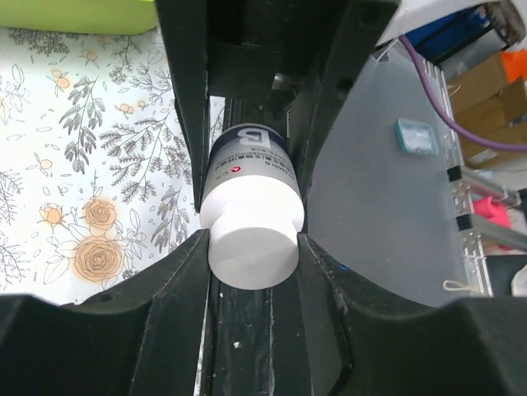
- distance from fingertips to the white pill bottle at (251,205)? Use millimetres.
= 22
